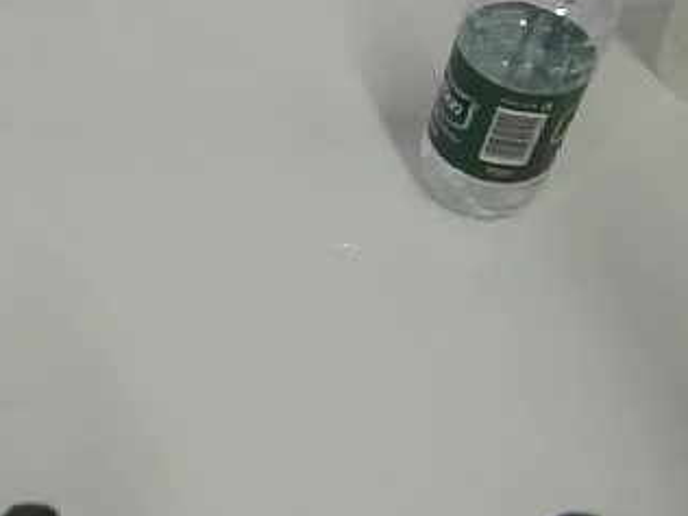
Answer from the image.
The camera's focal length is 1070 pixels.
> Give the depth of pixel (369, 216) relative to the camera. A rough figure will do. Reply in plain English.
Pixel (369, 216) lies at roughly 461 mm from the camera.
> Depth to pixel (545, 460), please. A rough figure will do. Reply in plain English.
Looking through the camera, pixel (545, 460) is about 396 mm away.
> How much distance separates the camera from pixel (190, 238)? A rough figure will do. Reply in plain English.
The camera sees pixel (190, 238) at a depth of 438 mm.
> Along the viewing direction, how far away is pixel (168, 212)? A rough figure will do. Reply in plain English.
Pixel (168, 212) has a depth from the camera of 444 mm.
> Can you tell how far pixel (580, 427) is from the camera? A rough figure will do. Reply in plain English.
The z-distance from the camera to pixel (580, 427) is 409 mm.
> How far is pixel (434, 327) from me, looking through this camera? A rough figure will do. Reply in plain English.
Pixel (434, 327) is at a depth of 428 mm.
> Guess how far pixel (547, 475) is from the lens. A rough figure will do. Reply in plain English.
From where the picture was taken, pixel (547, 475) is about 393 mm away.
